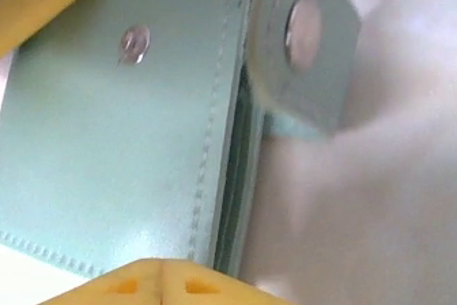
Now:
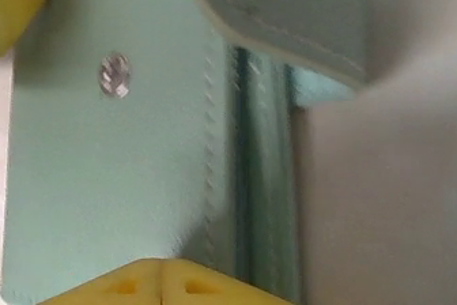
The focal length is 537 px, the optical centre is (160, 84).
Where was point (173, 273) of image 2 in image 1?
moved
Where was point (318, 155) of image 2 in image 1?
[277, 175]
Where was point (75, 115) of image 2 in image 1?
[72, 92]
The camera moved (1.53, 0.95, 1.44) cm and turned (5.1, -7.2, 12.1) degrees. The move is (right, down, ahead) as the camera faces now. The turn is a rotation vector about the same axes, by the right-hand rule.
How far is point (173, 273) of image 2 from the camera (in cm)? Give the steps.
Same point in image 1: it moved, so can't triangulate
Estimated depth ~ 8.4 cm
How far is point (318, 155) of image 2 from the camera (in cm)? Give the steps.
Same point in image 1: (277, 175)
Lens distortion: small
Corrected for the turn = (277, 175) rotated by (-5.1, 7.2, -12.1) degrees = (375, 194)
Parallax in x = 375 - 318 = 57 px
Pixels from centre = 375 - 160 = 215 px
Depth = (focal length * move right - pixels from centre * move ahead) / parallax = (537 * 1.53 - 215 * 1.44) / 57 = (821.61 - 309.6) / 57 = 512.01 / 57 = 9.0 cm
